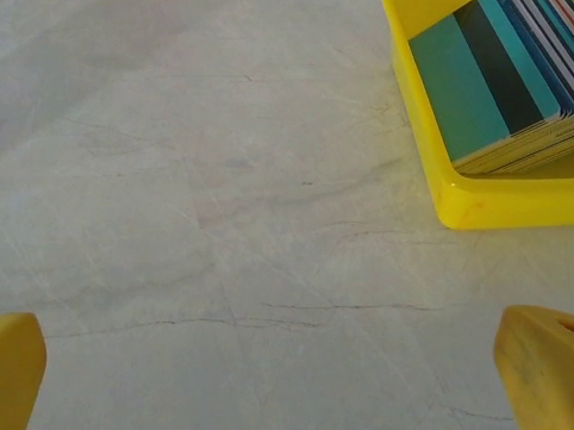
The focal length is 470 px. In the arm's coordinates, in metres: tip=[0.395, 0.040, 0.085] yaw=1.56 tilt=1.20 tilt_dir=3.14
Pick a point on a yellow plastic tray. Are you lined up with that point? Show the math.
Yellow plastic tray: pixel (517, 210)
Going straight down, the gripper lands at: (276, 429)
Offset right in the picture: about 0.092 m
Offset up in the picture: about 0.067 m
Picture right, in the arm's axes = (cos(yaw), sin(yaw)) = (cos(1.56), sin(1.56)) = (0.011, 1.000)
Picture up, in the arm's axes = (-sin(yaw), cos(yaw)) = (-1.000, 0.011)
Move = offset right * picture right + offset up * picture up = 0.092 * (0.011, 1.000) + 0.067 * (-1.000, 0.011) = (-0.066, 0.093) m
New position = tip + move = (0.395, 0.040) + (-0.066, 0.093) = (0.329, 0.133) m
Distance to move = sqrt((-0.066)^2 + 0.093^2) = 0.114 m
Lined up (within 0.02 m)? 0.114 >= 0.02, so no
